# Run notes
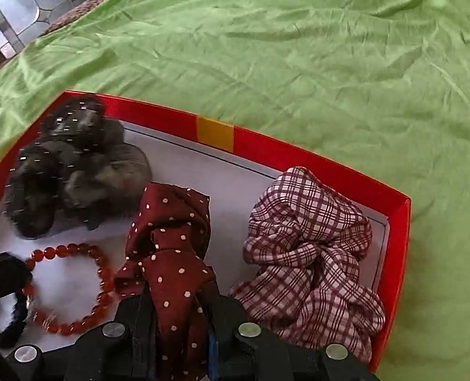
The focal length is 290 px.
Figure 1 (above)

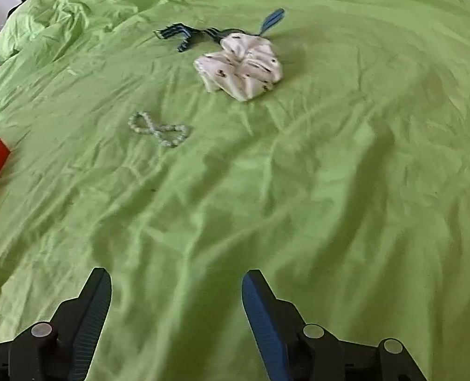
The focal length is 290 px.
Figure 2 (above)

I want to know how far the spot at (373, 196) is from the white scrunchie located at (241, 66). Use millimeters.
170 millimeters

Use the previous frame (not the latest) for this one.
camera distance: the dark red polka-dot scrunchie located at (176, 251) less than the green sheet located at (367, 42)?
Yep

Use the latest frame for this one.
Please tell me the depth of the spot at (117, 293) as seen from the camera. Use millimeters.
I'd say 167 millimeters.

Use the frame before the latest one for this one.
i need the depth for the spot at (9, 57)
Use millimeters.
That's 575 millimeters.

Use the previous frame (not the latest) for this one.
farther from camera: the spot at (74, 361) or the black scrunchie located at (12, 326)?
It would be the black scrunchie located at (12, 326).

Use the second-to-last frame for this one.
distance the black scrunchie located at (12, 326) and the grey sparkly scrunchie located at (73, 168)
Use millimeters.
The distance is about 104 millimeters.

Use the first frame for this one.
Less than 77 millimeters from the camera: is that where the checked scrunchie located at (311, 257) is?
Nope

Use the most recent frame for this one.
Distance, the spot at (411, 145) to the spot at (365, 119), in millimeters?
It's about 46 millimeters.

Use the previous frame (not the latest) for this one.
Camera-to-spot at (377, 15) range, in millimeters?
Roughly 286 millimeters.

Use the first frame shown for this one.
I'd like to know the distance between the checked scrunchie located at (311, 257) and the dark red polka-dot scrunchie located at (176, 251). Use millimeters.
Roughly 58 millimeters.

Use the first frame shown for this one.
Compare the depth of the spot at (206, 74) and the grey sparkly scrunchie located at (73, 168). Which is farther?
The farther one is the spot at (206, 74).

